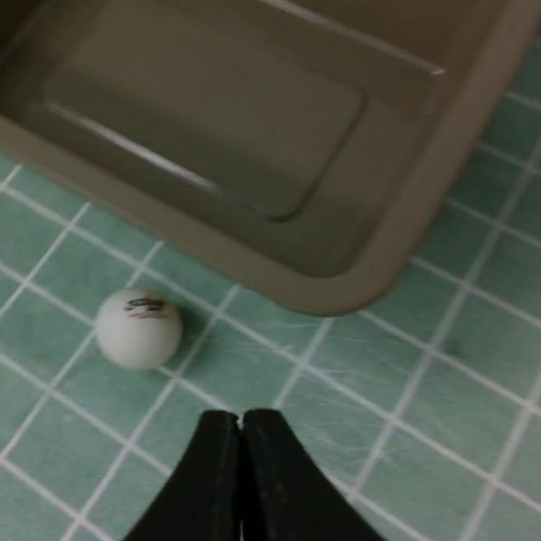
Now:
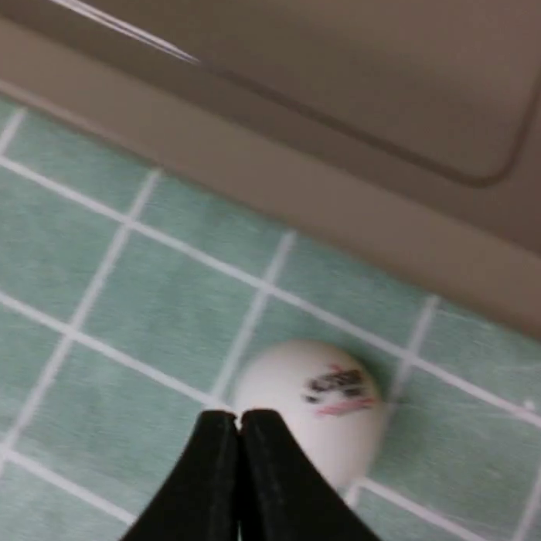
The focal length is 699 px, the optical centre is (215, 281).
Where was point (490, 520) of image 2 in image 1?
hidden
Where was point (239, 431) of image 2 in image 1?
on the gripper
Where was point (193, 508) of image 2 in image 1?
on the gripper
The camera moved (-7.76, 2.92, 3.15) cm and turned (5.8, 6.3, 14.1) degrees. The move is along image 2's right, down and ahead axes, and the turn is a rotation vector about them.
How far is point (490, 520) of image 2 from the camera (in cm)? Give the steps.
Same point in image 1: hidden, so can't triangulate
Depth by eye ≈ 19.9 cm
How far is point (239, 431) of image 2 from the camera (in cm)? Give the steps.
Same point in image 1: it moves with the camera, so can't triangulate
Depth by eye ≈ 10.7 cm
